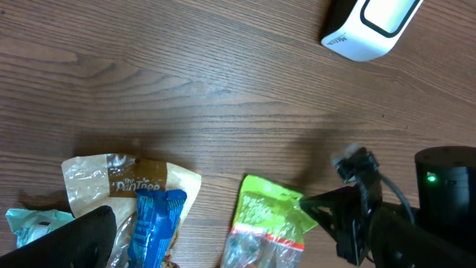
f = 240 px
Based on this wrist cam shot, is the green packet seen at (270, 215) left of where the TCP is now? No.
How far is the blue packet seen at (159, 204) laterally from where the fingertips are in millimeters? 89 mm left.
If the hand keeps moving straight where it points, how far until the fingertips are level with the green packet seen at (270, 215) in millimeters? 217 mm.
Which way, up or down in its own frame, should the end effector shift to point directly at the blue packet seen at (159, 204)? Down.
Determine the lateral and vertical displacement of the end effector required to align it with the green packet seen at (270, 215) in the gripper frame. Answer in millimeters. 50 mm right, 212 mm down.
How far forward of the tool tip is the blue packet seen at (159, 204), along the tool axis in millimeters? 137 mm.
